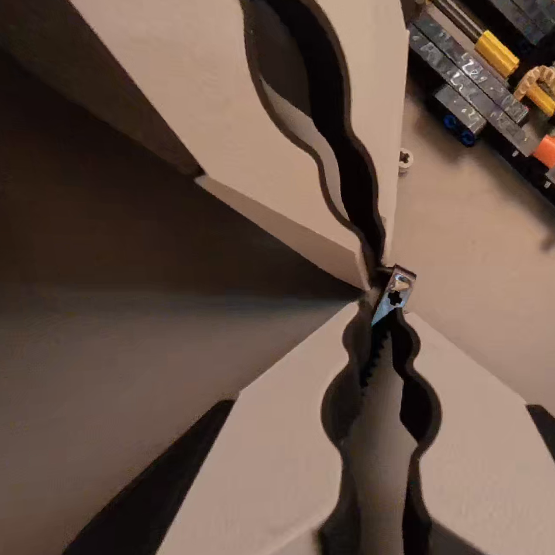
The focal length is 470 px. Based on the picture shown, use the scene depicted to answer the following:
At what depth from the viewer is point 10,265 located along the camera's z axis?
158 mm

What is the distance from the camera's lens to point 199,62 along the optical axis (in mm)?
102

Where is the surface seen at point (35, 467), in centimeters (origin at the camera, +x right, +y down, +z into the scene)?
(-6.4, 5.4, 14.0)

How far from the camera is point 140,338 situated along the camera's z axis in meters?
0.15

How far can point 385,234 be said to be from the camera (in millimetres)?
139

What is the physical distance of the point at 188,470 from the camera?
0.261 feet

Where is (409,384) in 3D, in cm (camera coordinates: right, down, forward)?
(3.0, 2.4, 9.9)

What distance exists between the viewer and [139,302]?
0.15 meters

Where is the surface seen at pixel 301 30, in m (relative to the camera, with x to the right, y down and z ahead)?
(0.008, -0.054, 0.118)

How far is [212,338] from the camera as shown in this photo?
151 mm

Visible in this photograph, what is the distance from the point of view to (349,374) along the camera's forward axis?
10.0 centimetres

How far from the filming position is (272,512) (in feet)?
0.23
